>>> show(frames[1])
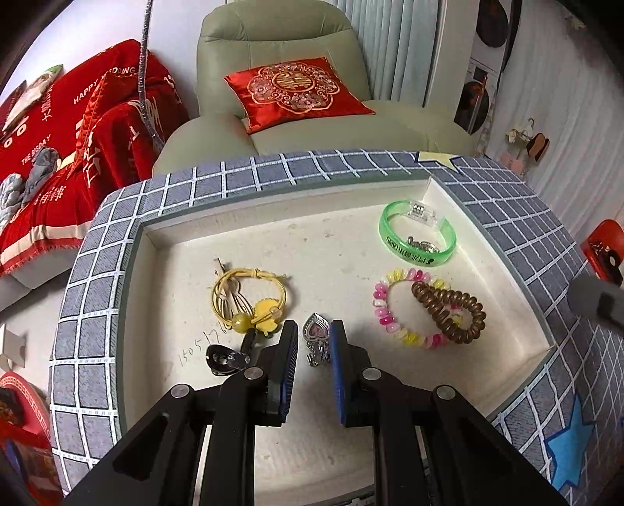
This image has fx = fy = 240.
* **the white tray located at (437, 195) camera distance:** 222 mm.
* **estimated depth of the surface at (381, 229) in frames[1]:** 202 mm.
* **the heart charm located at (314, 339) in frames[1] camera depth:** 143 mm.
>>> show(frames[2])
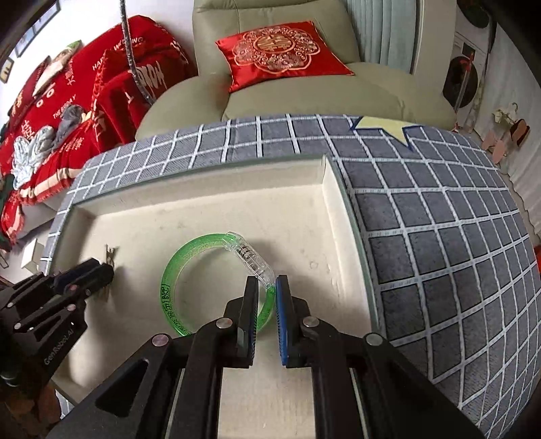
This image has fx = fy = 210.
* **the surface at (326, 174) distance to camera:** 157 mm.
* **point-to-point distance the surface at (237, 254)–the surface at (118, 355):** 137 mm.
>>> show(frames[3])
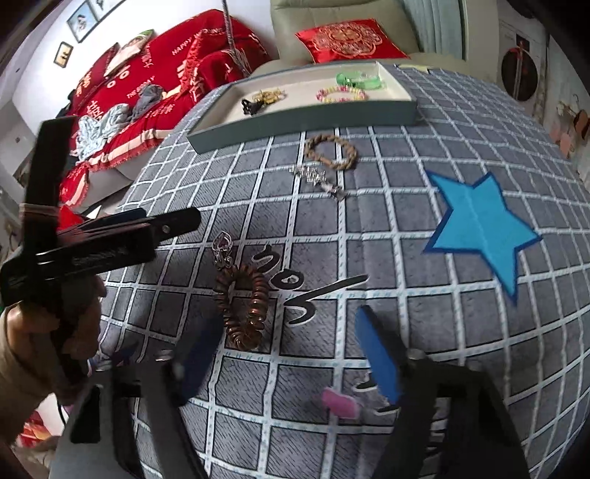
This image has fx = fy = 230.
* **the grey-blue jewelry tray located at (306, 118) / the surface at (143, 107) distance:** 1518 mm.
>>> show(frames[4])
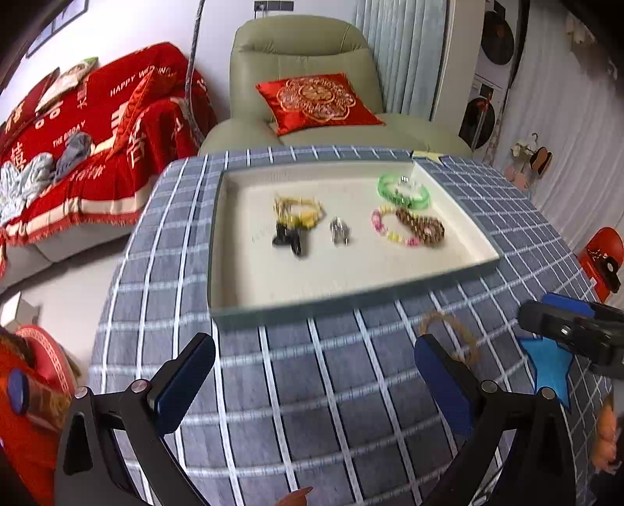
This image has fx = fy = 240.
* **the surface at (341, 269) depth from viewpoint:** 222 mm.
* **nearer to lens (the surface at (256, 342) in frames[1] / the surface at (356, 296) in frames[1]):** The surface at (256, 342) in frames[1].
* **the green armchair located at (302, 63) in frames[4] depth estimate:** 852 mm.
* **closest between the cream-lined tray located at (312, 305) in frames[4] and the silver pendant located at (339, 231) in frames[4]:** The cream-lined tray.
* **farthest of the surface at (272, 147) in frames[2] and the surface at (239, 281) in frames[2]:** The surface at (272, 147) in frames[2].
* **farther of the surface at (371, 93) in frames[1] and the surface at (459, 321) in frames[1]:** The surface at (371, 93) in frames[1].
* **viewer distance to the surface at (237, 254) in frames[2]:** 136 mm.
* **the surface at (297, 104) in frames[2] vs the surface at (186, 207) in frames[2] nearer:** The surface at (186, 207) in frames[2].
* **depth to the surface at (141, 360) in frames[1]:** 120 mm.
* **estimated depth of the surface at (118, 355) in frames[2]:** 116 mm.
